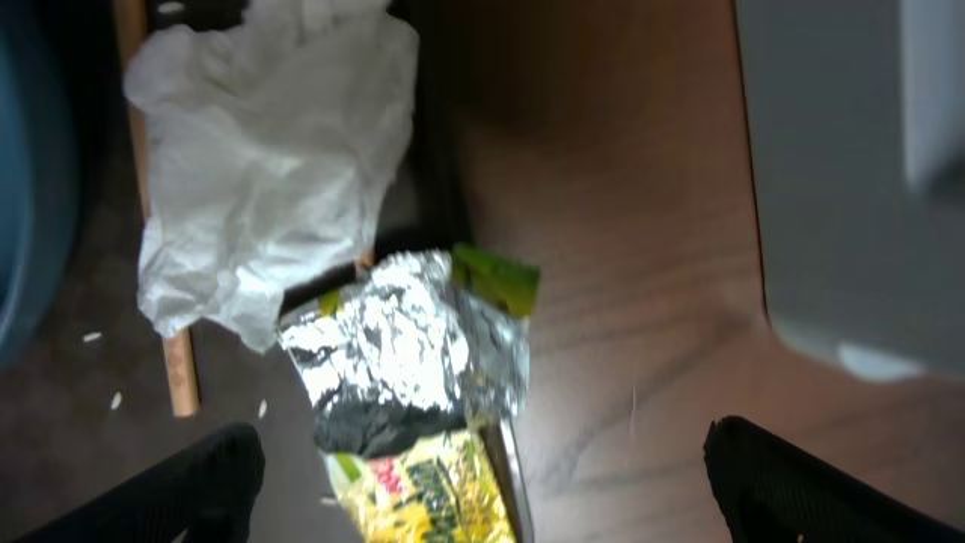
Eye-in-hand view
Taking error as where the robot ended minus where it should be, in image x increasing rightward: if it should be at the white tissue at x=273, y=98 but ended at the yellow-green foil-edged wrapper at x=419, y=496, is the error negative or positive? positive
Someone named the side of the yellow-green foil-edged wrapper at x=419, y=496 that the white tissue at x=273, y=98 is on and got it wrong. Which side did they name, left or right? right
